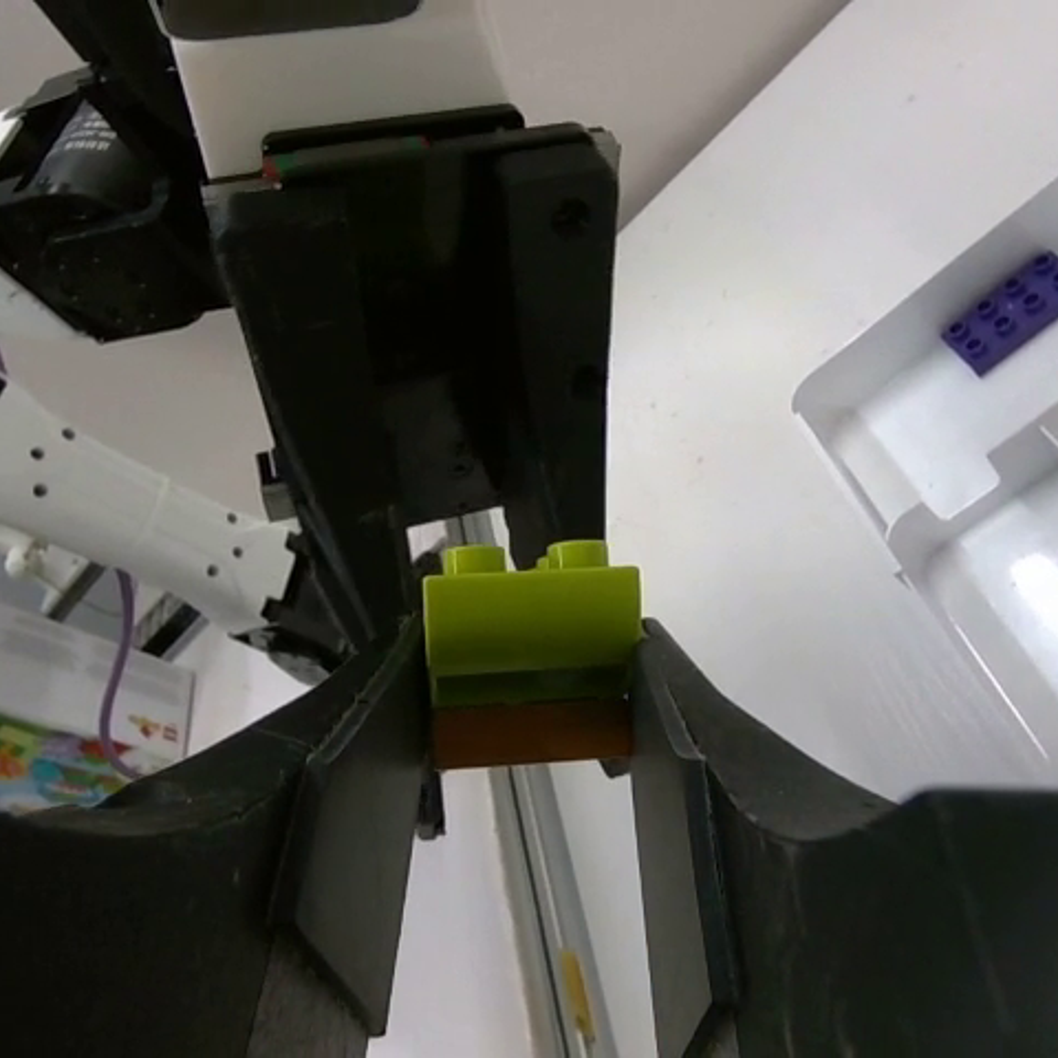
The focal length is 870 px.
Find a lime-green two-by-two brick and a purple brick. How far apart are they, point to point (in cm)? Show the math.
Lime-green two-by-two brick: pixel (547, 633), depth: about 12.7 cm
Purple brick: pixel (1045, 287), depth: about 41.7 cm
Gap across the image: about 27.1 cm
Depth gap = 41.7 - 12.7 = 29.0 cm
Distance = sqrt(gap across the image^2 + depth gap^2) = sqrt(27.1^2 + 29.0^2) = 39.7 cm
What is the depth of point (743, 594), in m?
0.48
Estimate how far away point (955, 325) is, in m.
0.44
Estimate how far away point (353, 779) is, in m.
0.09
